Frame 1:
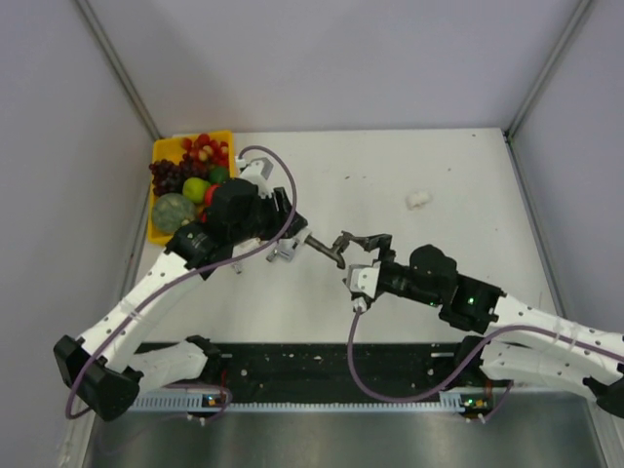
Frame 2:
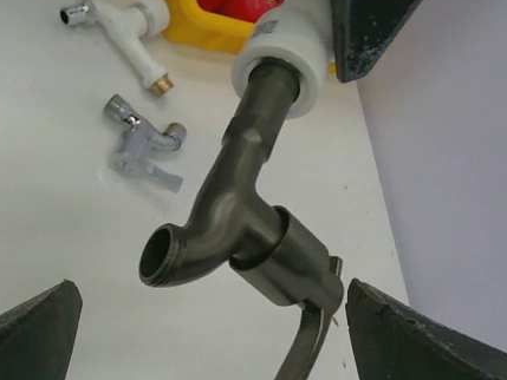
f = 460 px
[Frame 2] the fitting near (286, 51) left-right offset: right 2.7 centimeters
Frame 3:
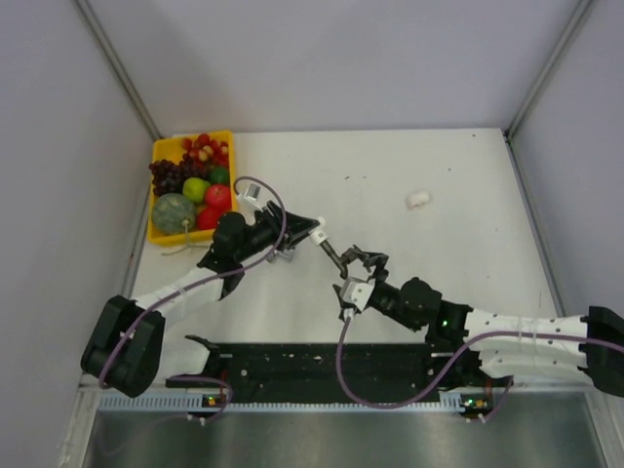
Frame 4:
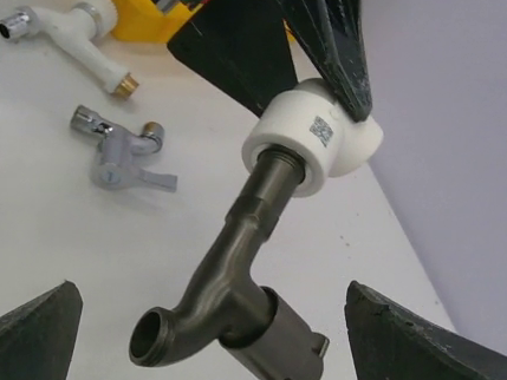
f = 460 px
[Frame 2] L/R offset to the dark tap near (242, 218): right 0.9 centimeters
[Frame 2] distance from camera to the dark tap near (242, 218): 13.4 centimeters
